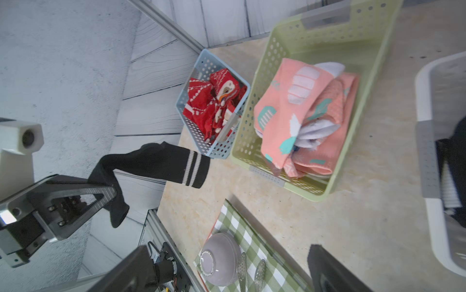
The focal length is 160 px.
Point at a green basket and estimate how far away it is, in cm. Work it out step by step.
Location: (343, 31)
Edge pixels: (259, 62), (366, 104)
Span in the image = √((366 − 259)² + (104 − 62)²) = 115 px
True span ≈ 21.4 cm
Depth = focal length × true span / span in the image = 160 × 21.4 / 115 = 29.8 cm
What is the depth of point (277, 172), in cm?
31.2
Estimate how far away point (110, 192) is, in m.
0.21
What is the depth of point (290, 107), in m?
0.28
